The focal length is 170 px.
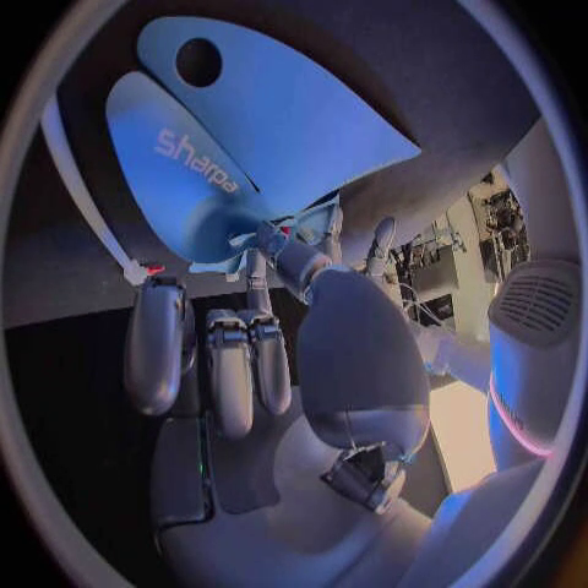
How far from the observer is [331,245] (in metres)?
0.16

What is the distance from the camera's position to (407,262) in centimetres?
76.7

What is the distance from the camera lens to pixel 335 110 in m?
0.06

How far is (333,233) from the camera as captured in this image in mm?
161

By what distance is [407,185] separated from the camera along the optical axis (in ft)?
0.50

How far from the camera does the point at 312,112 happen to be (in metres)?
0.06

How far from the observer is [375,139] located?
83 mm

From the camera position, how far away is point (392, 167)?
11.7 cm
